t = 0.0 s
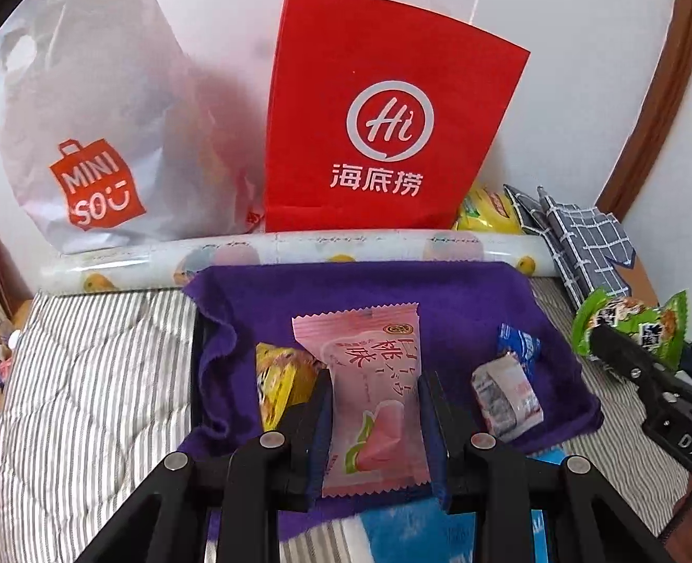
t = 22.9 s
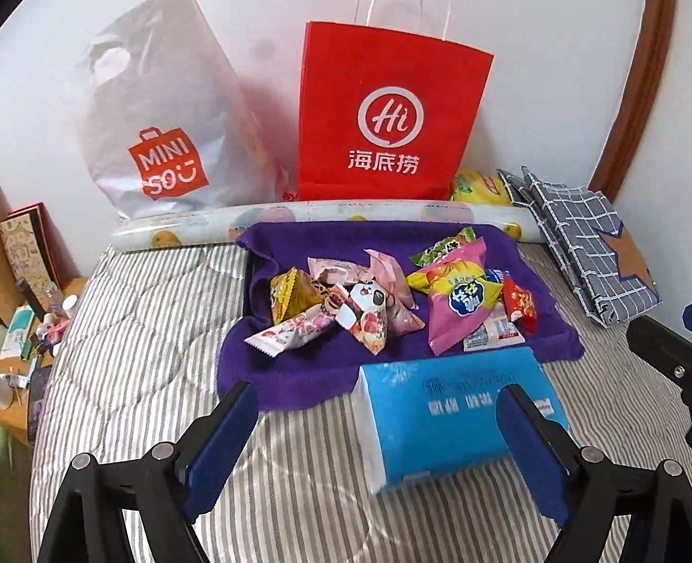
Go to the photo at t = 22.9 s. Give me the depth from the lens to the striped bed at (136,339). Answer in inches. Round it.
11
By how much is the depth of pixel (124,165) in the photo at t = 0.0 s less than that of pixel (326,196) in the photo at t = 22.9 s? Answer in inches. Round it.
9
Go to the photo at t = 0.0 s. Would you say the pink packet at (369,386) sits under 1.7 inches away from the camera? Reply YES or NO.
NO
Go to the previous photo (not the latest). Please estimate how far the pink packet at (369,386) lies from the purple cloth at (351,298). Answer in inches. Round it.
8
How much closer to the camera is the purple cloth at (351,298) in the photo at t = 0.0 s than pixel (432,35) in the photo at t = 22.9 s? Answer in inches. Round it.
3
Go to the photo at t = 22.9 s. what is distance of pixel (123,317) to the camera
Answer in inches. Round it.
12
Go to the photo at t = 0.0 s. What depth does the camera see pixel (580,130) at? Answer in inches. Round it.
17
